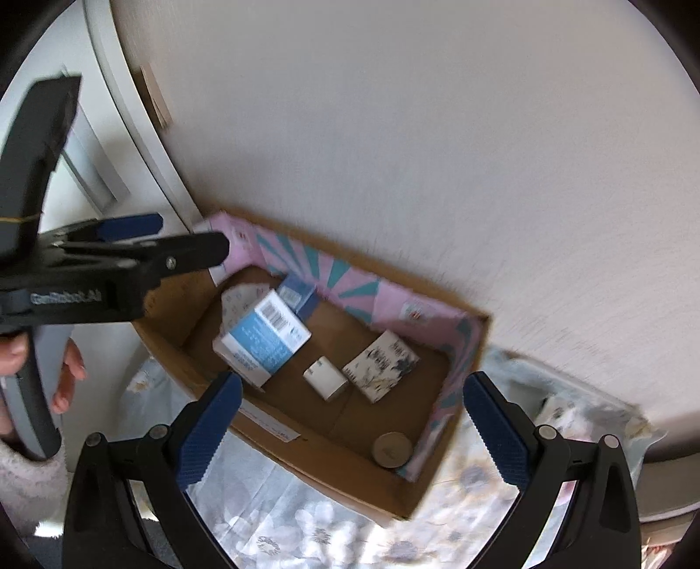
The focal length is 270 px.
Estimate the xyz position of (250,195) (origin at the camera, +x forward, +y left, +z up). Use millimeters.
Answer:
(274, 112, 110)

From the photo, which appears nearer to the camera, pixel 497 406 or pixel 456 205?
pixel 497 406

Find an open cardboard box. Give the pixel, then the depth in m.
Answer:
(333, 477), 0.157 m

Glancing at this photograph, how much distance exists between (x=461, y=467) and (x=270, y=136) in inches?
14.32

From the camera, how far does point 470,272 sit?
202 mm

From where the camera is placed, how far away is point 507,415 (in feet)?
0.235

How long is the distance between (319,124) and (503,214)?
0.143 metres

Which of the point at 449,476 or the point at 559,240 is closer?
the point at 559,240

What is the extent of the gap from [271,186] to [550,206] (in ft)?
0.791

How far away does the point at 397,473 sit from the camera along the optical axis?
0.707 ft

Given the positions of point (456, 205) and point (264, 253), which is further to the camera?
point (264, 253)

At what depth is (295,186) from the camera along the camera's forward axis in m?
0.232

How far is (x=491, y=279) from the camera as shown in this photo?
195mm

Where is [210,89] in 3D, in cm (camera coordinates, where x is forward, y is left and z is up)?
(17.8, 13.5, 19.7)

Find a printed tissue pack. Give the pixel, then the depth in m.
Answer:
[381, 366], 0.259 m

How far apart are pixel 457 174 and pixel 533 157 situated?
0.051 meters

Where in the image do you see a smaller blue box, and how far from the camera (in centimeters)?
[299, 294], 30.0 centimeters

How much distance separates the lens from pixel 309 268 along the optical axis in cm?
28.6

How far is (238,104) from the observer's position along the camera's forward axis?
0.599 feet

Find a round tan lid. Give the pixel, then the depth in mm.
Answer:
(393, 449), 227 mm

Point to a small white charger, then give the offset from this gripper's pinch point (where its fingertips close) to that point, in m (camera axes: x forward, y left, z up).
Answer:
[326, 377], offset (0.127, 0.024, -0.046)

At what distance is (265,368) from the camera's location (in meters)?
0.265
